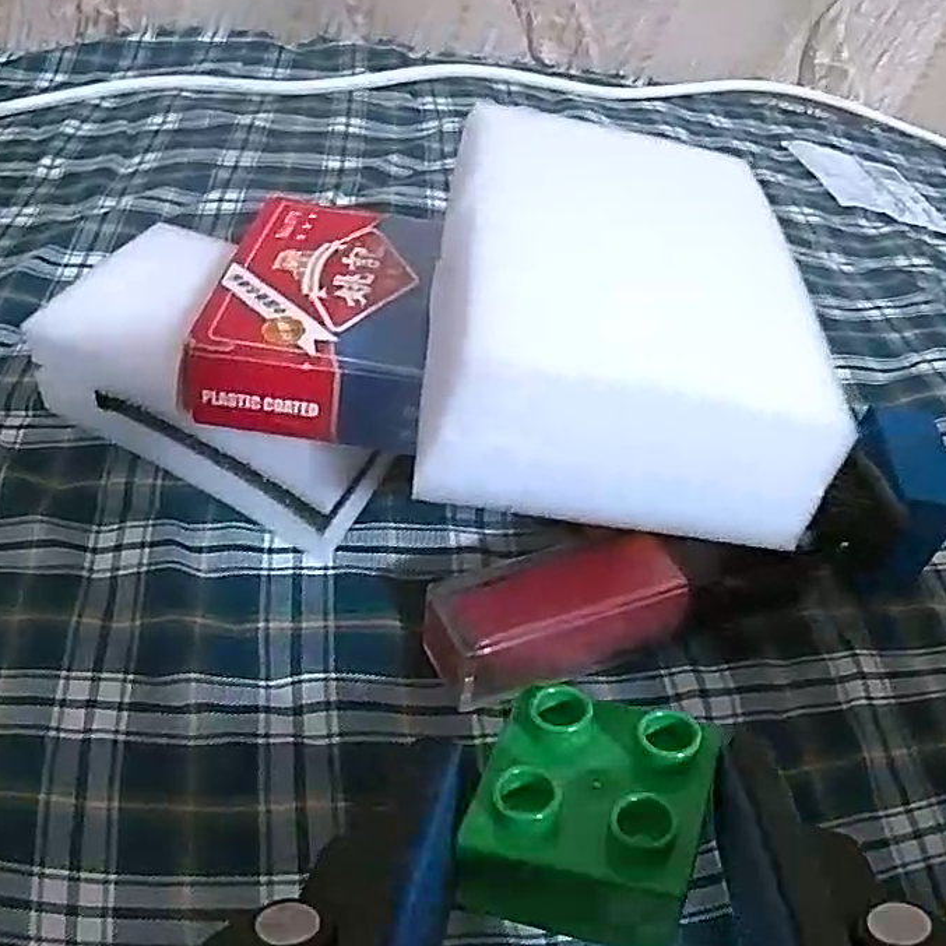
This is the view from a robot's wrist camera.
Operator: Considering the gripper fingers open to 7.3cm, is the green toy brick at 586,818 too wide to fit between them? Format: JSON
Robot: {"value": false}
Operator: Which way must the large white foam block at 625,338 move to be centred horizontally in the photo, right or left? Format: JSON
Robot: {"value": "left"}
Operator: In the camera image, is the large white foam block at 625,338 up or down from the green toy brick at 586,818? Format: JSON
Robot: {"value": "up"}
